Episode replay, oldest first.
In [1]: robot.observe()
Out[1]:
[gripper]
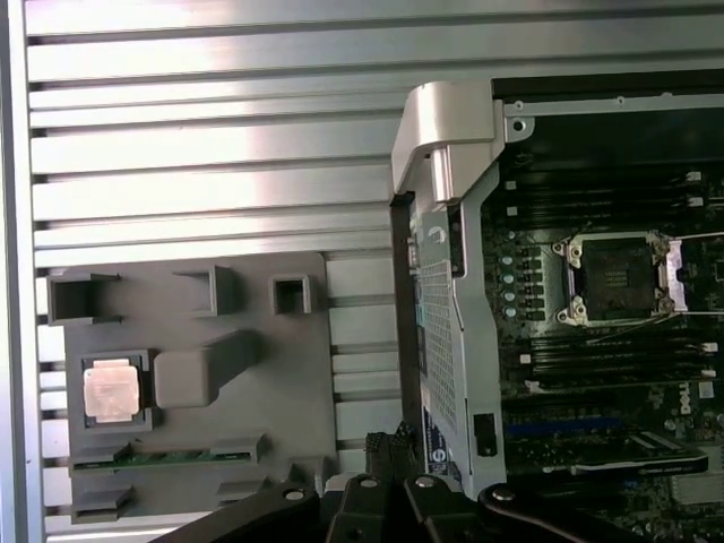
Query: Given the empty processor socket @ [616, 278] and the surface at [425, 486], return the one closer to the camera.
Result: The surface at [425, 486].
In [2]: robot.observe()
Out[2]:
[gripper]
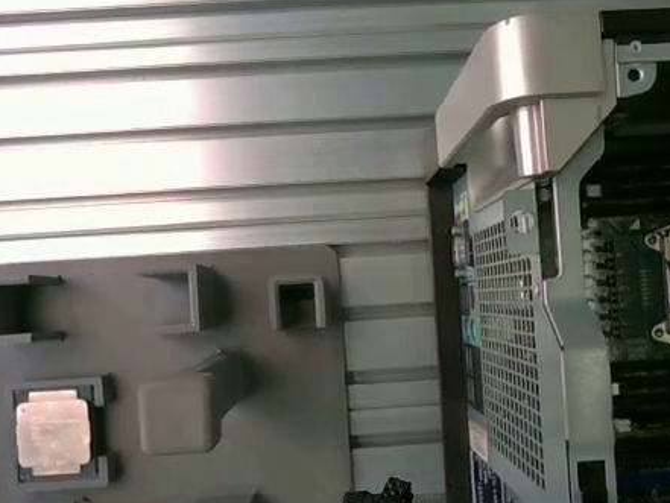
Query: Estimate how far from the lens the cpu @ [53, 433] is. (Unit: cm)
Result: Approximately 34.6 cm.
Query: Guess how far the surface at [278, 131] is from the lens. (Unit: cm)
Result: Approximately 38.6 cm.
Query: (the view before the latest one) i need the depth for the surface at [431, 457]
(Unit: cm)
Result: Approximately 35.8 cm.
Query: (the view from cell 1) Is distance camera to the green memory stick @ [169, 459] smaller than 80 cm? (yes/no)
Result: Yes.
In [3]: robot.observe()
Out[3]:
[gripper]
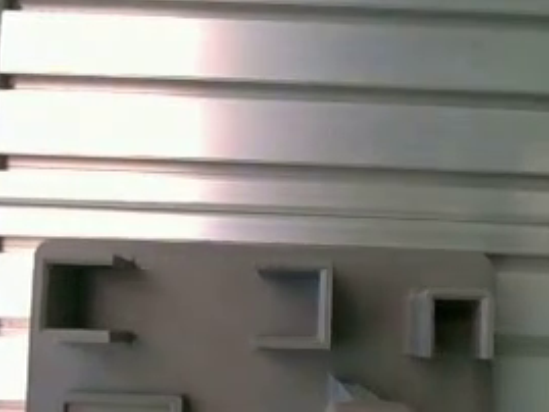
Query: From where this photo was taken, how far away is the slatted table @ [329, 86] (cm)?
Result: Approximately 40.1 cm.
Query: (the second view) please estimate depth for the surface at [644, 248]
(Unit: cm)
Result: Approximately 36.1 cm.
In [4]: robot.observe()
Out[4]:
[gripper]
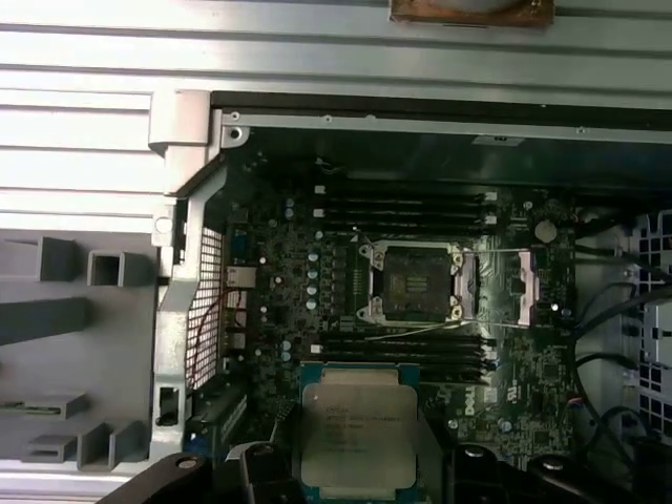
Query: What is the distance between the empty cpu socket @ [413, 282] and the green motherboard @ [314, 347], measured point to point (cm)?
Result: Approximately 10.2 cm.
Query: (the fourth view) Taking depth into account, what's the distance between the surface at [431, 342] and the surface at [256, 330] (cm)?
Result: Approximately 15.2 cm.
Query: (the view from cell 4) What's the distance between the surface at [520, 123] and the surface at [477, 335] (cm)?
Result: Approximately 20.2 cm.
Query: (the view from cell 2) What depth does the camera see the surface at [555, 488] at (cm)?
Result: Approximately 21.7 cm.
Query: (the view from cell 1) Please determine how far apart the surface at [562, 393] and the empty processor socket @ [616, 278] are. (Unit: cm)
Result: Approximately 10.2 cm.
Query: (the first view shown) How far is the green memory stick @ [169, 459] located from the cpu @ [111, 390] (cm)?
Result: Approximately 7.1 cm.
